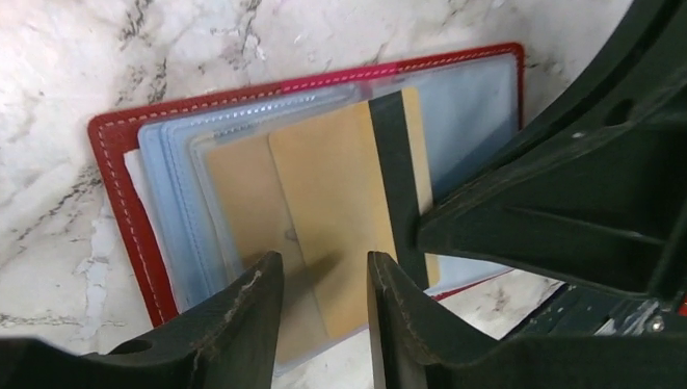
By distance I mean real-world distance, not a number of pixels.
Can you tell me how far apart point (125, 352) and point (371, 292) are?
0.280 feet

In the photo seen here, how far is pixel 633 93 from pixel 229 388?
127mm

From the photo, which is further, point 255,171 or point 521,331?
point 521,331

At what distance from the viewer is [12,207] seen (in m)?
0.126

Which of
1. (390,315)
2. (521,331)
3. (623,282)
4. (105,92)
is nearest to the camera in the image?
(390,315)

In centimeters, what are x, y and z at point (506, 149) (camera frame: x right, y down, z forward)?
(5.8, -1.6, 15.8)

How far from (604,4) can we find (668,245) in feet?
0.412

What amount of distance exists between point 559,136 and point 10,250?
16.7cm

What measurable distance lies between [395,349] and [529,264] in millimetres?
94

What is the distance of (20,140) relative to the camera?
4.86 inches

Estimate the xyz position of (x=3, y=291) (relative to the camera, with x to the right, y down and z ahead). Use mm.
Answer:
(-99, 28, 130)

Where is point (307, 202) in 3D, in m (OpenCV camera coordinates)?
(-0.012, 0.003, 0.151)

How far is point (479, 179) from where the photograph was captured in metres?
0.159

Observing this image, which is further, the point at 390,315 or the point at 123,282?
the point at 123,282

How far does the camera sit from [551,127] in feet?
0.488

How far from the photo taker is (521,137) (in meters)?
0.156

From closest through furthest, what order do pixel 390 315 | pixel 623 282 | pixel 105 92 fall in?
pixel 390 315 → pixel 105 92 → pixel 623 282

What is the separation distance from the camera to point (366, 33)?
0.523 feet

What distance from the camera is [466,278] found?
202 mm

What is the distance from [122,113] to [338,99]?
0.066m

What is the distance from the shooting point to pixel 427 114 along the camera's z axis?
167 millimetres

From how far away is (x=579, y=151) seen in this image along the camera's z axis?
134 mm

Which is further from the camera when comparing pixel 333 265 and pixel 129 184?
pixel 333 265
